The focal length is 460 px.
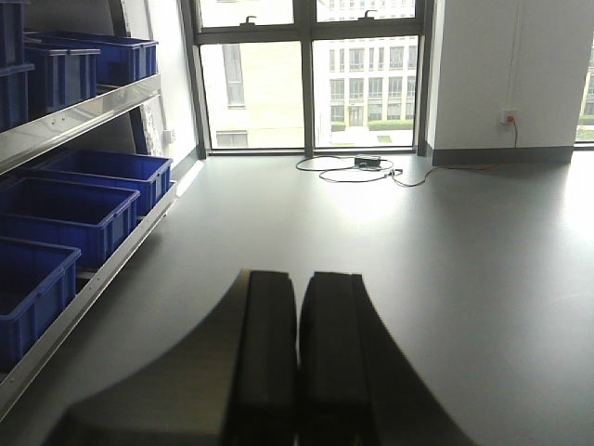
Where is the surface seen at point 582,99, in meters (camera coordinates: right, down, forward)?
(2.023, -0.702, 3.154)

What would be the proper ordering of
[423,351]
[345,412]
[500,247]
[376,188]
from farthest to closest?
[376,188]
[500,247]
[423,351]
[345,412]

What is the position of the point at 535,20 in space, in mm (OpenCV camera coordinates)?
(1585, -1154, 2930)

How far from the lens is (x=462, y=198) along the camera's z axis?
2.532m

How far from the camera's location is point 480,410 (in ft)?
3.930

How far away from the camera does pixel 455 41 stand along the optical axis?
118.78 inches

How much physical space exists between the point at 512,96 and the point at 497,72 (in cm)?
19.4

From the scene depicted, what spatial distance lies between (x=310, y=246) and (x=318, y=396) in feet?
6.281

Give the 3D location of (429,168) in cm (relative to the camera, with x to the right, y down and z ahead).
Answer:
(95.2, -22.6, 306.0)

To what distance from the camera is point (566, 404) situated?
1.214 meters

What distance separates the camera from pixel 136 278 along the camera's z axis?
1939mm

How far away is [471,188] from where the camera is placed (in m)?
2.702

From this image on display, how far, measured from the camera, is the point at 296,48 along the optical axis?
3246 millimetres

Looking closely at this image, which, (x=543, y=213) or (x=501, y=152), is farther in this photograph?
(x=501, y=152)

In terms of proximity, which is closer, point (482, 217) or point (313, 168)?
point (482, 217)

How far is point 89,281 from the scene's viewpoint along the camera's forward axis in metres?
1.870

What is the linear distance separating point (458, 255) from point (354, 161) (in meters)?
1.407

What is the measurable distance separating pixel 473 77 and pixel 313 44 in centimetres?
110.5

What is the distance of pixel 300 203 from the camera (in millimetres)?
2480

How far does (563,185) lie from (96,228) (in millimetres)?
2504

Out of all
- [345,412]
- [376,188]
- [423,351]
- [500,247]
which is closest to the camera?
[345,412]

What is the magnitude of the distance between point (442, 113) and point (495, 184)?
0.662m

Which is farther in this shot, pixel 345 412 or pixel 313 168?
pixel 313 168
